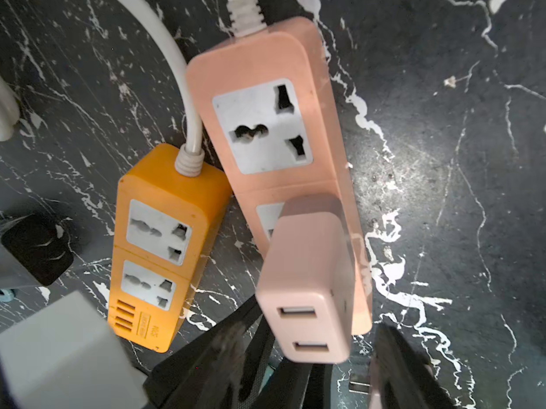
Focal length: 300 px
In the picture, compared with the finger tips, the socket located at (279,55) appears higher.
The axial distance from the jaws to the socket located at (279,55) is 1.7 in.
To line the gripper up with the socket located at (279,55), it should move 0.4 in to the left and 3.0 in up.
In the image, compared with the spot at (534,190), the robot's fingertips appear lower.
